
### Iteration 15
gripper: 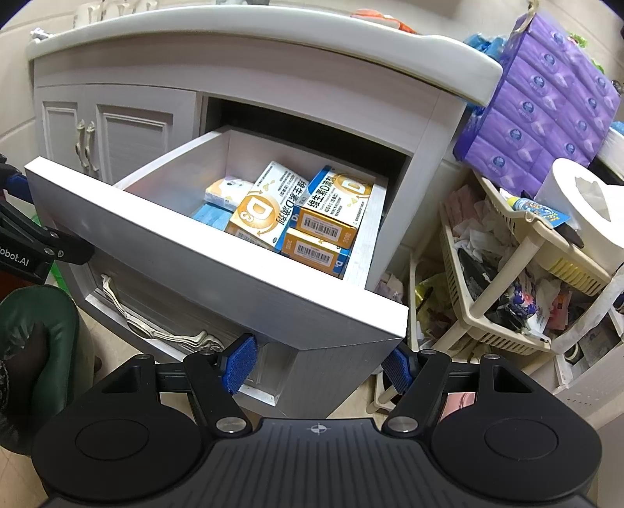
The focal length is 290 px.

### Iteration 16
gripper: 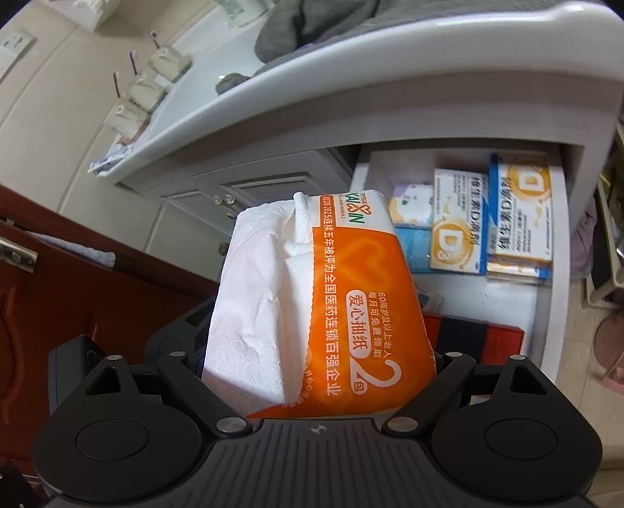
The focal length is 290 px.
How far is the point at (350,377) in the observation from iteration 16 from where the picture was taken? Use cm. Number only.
8.9
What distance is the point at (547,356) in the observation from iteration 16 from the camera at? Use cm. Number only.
17.6
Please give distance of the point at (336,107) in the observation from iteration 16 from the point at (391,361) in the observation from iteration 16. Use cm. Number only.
22.7
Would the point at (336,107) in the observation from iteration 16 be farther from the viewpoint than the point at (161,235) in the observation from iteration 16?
Nope
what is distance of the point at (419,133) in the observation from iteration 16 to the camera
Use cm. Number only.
23.9
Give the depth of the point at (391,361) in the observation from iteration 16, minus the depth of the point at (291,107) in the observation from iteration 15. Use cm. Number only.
-19.9
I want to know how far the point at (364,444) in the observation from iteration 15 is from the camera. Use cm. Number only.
5.0
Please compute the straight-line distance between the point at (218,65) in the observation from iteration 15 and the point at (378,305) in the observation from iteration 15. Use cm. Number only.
35.1
